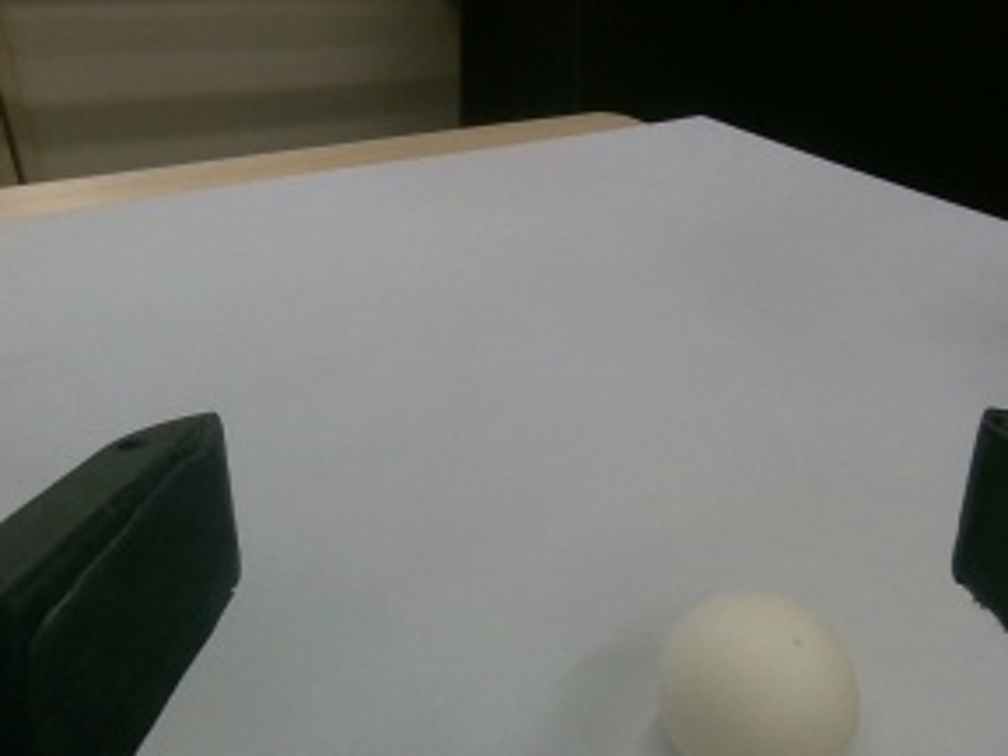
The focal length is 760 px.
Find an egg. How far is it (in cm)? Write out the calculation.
Location: (754, 694)
Opposite edges: (659, 694), (859, 694)
Size in pixels = 859 - 659 = 200 px
Real size: about 3.8 cm
Depth = focal length * real size / size in pixels = 760 * 3.8 / 200 = 14.4 cm
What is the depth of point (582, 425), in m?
0.263
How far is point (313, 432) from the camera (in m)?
0.244
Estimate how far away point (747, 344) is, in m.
0.324
